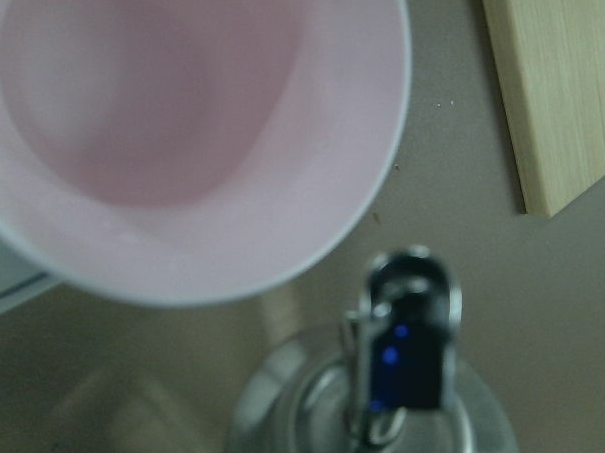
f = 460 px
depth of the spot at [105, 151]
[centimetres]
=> Close to 12.9 centimetres.
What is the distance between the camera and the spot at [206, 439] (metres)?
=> Roughly 0.228 metres from the viewpoint.
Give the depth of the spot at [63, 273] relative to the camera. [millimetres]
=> It's 66 millimetres away.
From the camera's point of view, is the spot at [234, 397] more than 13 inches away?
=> no
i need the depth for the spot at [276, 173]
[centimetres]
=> The depth is 11.3 centimetres.
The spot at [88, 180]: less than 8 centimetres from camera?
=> no
